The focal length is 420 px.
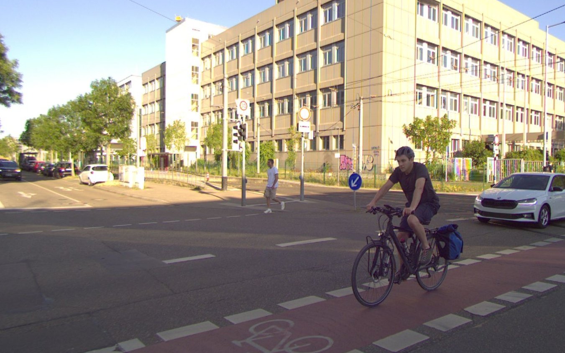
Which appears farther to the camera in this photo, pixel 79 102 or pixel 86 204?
pixel 79 102

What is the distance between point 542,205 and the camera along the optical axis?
34.1 ft

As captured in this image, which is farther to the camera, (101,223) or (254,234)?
(101,223)

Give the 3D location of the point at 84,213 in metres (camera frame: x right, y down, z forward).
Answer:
(-6.53, 1.18, 13.82)

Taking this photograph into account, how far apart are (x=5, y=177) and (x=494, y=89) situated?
181 feet

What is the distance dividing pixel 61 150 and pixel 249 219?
111 feet

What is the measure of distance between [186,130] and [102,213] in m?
58.1

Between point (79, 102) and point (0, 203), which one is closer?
point (0, 203)

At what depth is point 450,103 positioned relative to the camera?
47.6 m

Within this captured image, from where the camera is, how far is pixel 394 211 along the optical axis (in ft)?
15.7

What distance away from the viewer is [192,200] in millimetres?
18582

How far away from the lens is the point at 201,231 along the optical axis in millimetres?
10054

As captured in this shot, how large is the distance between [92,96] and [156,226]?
69.5 feet

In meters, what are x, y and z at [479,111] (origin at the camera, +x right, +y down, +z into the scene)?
(24.64, -7.84, 51.54)

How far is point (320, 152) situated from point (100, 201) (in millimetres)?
31299

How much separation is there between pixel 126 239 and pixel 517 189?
986 cm

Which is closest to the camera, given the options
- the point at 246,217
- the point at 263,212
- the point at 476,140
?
the point at 246,217

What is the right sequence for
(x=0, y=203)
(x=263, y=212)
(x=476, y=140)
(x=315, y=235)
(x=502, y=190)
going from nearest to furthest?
(x=315, y=235), (x=502, y=190), (x=263, y=212), (x=0, y=203), (x=476, y=140)

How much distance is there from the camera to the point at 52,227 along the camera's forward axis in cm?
1052

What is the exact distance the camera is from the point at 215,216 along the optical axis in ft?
42.5

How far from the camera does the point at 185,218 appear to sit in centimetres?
1246

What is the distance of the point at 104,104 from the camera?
28469 mm

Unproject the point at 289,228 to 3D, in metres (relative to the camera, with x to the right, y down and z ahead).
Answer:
(0.18, 1.24, 10.31)
